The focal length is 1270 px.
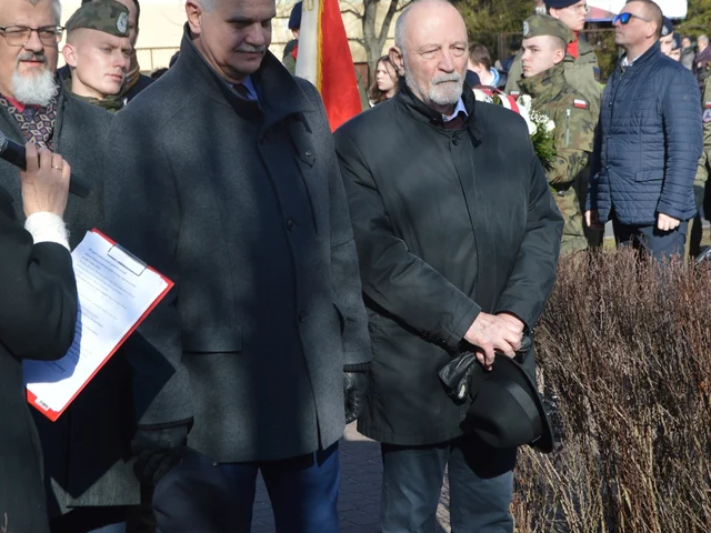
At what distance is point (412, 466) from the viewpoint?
13.2 ft

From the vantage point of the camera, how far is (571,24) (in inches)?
358

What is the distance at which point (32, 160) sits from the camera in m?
2.94

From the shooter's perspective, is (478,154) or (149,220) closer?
(149,220)

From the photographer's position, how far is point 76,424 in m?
3.55

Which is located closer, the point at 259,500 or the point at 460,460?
the point at 460,460

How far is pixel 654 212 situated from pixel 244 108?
14.2ft

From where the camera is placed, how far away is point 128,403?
11.9ft

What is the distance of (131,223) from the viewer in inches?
134

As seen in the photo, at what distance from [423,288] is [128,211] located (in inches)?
38.5

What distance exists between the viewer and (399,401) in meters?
3.99

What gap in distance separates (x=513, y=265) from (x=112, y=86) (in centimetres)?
157

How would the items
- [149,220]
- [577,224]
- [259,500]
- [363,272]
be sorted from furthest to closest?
[577,224] → [259,500] → [363,272] → [149,220]

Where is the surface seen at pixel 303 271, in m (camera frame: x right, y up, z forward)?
(-0.14, -0.01, 3.58)

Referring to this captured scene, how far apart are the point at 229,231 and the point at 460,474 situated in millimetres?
1204

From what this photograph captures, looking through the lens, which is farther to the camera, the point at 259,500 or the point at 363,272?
the point at 259,500

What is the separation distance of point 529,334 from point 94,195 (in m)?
1.44

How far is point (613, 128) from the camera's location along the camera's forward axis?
24.5 ft

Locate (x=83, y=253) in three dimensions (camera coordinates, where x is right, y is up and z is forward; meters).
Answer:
(-0.67, 0.03, 3.16)

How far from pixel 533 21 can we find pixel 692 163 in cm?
165

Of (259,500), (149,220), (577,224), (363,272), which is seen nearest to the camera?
(149,220)

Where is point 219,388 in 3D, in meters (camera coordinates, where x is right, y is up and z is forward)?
(-0.37, -0.33, 3.47)

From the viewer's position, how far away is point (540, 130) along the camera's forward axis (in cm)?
796
